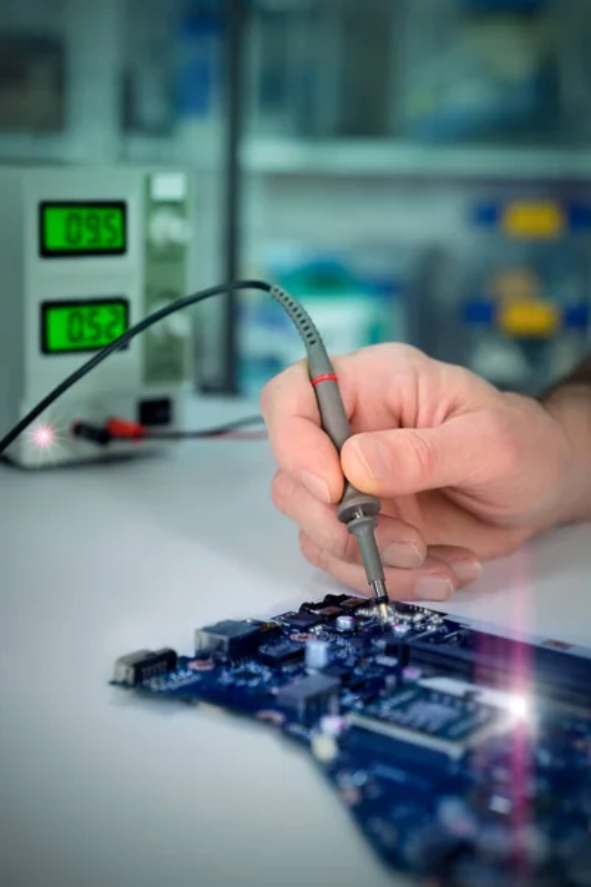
- How much farther from the viewer is the grey probe body at column 339, row 435 than the electronic component at column 232, row 637 (cm)?
- roughly 8.6 cm
- How much farther from the viewer is pixel column 50, row 391 than pixel column 441, row 661 (cm)?
- roughly 24.0 cm
- How much farther from the viewer is pixel column 503, row 592 than pixel column 136, row 711 (cm)?
- roughly 10.1 cm
